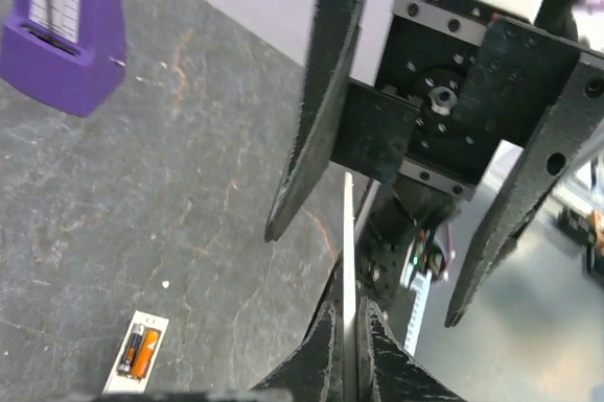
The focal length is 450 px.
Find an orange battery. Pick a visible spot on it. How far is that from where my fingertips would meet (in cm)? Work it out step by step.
Where the fingertips would meet: at (351, 310), depth ~ 14.9 cm
Orange battery: at (153, 336), depth ~ 39.4 cm
Ahead = object depth - fingertip depth = 39.4 - 14.9 = 24.5 cm
Right of the fingertips ~ -17.8 cm
Down from the fingertips ~ 5.6 cm
Distance = sqrt(ahead**2 + right**2 + down**2) = sqrt(24.5**2 + (-17.8)**2 + 5.6**2) = 30.8 cm
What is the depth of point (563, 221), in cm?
87.6
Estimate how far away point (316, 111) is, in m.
0.201
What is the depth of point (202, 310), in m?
0.451
